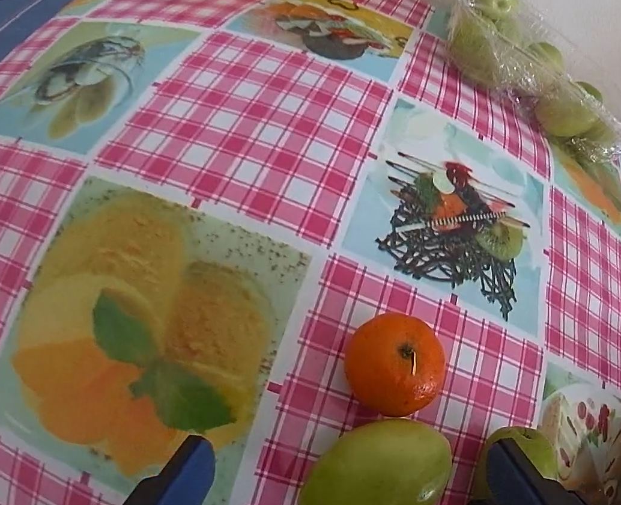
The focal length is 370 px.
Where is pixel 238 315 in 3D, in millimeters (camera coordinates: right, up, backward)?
(-28, -23, -139)

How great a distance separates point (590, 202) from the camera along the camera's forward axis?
0.744 ft

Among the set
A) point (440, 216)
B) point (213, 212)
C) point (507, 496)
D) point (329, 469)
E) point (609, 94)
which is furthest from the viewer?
point (609, 94)

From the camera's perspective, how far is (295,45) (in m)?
0.217

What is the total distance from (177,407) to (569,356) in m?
0.202

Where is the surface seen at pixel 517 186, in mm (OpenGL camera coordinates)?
(129, 49, -209)

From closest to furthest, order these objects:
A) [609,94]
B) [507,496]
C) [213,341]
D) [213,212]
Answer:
1. [507,496]
2. [213,341]
3. [213,212]
4. [609,94]

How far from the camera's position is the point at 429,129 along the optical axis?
207 millimetres

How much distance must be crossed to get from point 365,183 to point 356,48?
0.122 metres

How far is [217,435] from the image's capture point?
0.388 ft

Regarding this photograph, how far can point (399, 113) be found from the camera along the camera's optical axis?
0.682 ft

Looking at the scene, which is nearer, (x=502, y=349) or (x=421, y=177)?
(x=502, y=349)

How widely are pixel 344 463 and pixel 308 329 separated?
57mm

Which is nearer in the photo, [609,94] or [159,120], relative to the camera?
[159,120]

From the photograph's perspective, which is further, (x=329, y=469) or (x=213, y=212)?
(x=213, y=212)

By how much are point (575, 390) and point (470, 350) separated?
0.080 m

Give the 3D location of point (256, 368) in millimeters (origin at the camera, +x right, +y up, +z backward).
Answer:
(-21, -43, -132)

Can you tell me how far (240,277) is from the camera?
146 millimetres

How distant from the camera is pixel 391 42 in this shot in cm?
24.7

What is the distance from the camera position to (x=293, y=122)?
186mm

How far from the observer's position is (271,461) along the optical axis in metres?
0.118

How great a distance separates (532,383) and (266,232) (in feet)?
0.487

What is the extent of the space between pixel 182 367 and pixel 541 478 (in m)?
0.123
